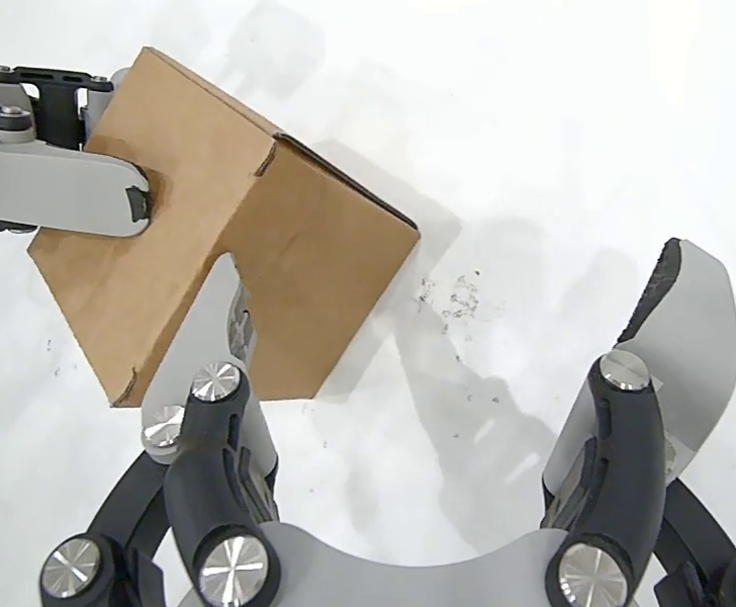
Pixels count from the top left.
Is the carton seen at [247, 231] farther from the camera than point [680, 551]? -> Yes
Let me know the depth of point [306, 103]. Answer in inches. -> Roughly 8.9 inches
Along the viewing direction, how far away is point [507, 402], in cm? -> Roughly 15.7 centimeters
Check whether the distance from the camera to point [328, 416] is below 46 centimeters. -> Yes
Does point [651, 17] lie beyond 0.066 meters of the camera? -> Yes
